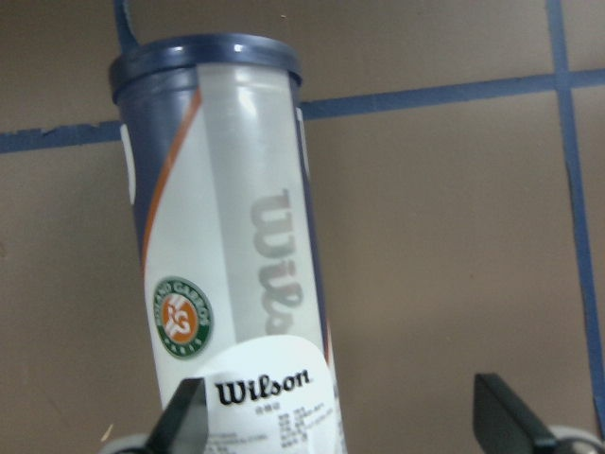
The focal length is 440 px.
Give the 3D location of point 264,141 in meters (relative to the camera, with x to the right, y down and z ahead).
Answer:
(-0.013, -0.029, 0.149)

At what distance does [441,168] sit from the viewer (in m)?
0.24

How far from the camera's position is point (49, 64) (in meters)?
0.20

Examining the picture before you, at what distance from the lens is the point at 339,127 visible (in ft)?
0.76

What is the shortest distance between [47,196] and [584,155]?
291 millimetres

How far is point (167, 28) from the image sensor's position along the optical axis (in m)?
0.21

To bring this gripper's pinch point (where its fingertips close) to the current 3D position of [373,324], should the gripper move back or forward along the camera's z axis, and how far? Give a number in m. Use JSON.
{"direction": "forward", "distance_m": 0.076}

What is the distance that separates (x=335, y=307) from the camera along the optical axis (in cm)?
23.2

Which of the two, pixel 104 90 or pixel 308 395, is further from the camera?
pixel 104 90

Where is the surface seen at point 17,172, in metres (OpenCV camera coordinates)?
(-0.134, -0.026, 0.204)

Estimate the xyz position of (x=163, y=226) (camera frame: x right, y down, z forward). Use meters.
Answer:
(-0.048, -0.001, 0.149)

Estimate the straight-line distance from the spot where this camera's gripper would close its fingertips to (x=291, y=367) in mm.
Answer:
20

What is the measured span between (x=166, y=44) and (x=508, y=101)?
7.52 inches

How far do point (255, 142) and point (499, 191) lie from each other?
0.16 meters

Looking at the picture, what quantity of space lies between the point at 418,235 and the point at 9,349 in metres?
0.21

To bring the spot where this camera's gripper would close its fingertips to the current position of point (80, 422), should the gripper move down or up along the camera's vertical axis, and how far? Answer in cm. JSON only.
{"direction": "down", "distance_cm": 3.6}

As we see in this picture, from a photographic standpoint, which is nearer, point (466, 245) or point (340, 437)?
point (340, 437)

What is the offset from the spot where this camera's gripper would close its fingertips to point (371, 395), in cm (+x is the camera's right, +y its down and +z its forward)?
(2.5, 3.3, 7.6)

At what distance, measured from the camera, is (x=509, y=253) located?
0.25 m

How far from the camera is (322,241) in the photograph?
0.755 ft

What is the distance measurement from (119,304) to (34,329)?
0.04 metres

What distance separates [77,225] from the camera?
209 mm

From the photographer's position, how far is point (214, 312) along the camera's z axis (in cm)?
14.8

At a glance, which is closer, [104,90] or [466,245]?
[104,90]

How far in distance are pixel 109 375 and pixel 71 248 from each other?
64mm

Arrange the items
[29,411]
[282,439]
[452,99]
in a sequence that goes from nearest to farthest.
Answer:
1. [282,439]
2. [29,411]
3. [452,99]

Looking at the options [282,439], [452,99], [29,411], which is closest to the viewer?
[282,439]
